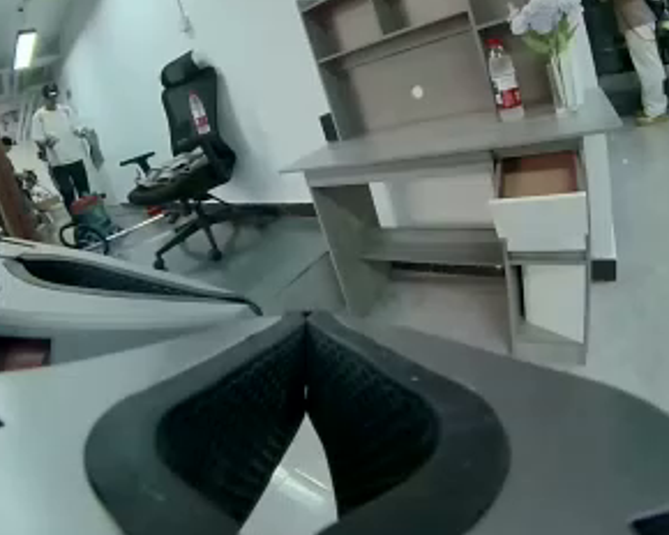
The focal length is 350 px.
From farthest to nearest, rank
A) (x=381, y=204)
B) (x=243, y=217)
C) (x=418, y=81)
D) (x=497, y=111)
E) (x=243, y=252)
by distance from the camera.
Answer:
(x=243, y=217) > (x=243, y=252) > (x=381, y=204) > (x=418, y=81) > (x=497, y=111)

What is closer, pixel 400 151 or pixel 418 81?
pixel 400 151

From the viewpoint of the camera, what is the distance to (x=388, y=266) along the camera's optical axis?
162.9cm

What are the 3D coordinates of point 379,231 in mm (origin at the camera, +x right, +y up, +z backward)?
(189, 145, -1475)

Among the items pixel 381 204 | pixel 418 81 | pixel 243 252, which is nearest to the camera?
pixel 418 81

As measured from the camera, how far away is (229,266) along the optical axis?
6.011 feet

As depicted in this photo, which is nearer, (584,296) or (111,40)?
(584,296)

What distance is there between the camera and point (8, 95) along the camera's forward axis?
3.03 meters

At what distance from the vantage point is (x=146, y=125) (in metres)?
2.40

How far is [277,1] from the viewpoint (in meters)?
1.21

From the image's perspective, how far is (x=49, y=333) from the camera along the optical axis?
0.244 ft

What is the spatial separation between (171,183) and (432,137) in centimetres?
128.1

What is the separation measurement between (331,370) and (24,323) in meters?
0.08

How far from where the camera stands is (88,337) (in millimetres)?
81

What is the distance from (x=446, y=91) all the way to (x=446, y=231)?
0.52m

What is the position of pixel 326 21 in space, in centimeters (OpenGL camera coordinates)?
(-1.9, 95.8, -114.0)

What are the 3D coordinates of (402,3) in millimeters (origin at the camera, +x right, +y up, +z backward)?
(267, 907, -979)

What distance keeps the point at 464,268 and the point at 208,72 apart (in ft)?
5.56

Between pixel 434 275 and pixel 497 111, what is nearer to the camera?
pixel 497 111

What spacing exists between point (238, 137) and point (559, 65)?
1.66 meters

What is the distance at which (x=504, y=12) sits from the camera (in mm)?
834

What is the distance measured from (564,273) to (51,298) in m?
1.04

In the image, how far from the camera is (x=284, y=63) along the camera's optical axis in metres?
1.39
